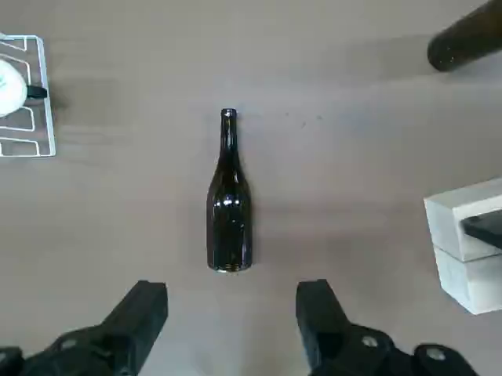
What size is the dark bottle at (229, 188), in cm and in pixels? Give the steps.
Actual size: about 29.3 cm
Edge pixels: (229, 109), (229, 271)
Size in pixels = 271 - 109 = 162 px
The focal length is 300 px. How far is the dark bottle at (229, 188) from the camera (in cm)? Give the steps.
Distance from the camera = focal length * actual size / size in pixels = 300 * 29.3 / 162 = 54.3 cm
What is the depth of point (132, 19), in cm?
56.5
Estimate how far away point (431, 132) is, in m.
0.57
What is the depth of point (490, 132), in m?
0.57
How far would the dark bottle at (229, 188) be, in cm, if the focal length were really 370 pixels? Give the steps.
Distance from the camera = focal length * actual size / size in pixels = 370 * 29.3 / 162 = 66.9 cm
